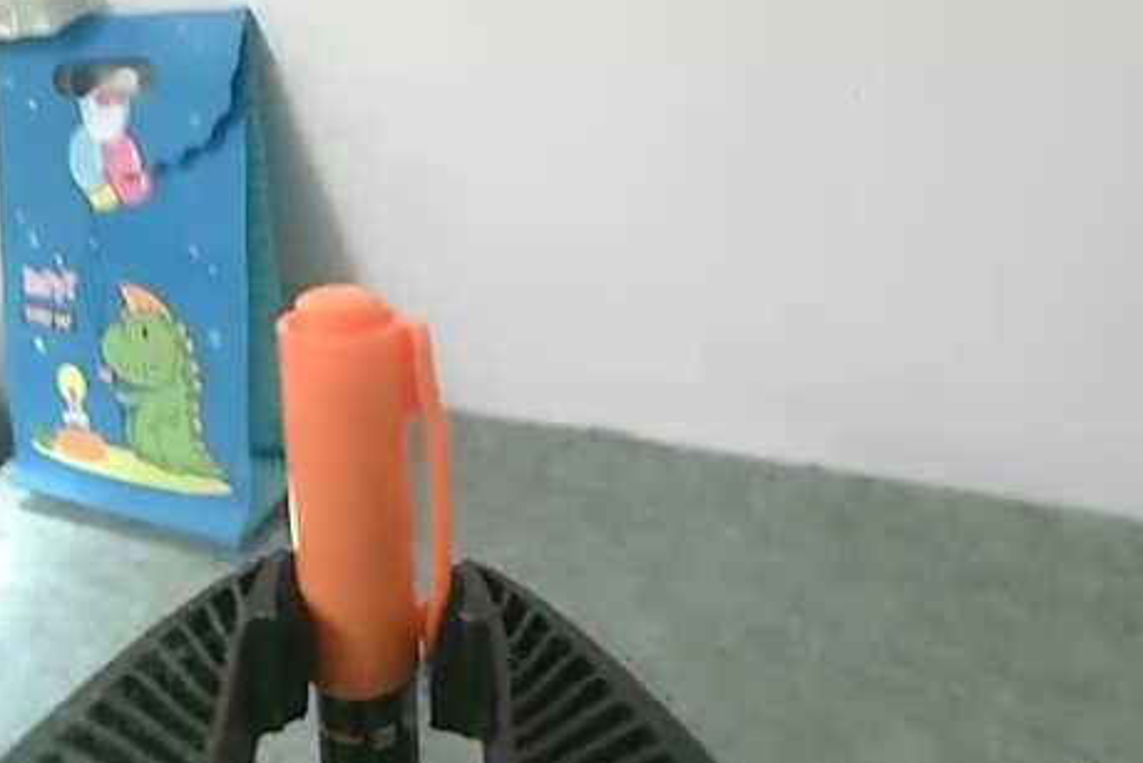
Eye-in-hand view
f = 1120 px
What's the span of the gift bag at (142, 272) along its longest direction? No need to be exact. 275 millimeters
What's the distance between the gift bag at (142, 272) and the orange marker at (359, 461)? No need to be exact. 519 millimeters
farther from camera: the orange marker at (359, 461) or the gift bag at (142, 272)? the gift bag
